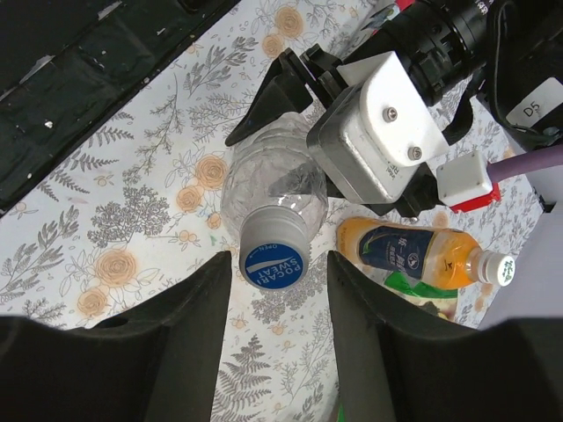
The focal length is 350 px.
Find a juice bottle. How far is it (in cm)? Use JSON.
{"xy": [444, 258], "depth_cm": 34.2}
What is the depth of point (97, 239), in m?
0.35
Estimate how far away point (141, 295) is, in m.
0.38
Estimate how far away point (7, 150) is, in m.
0.32
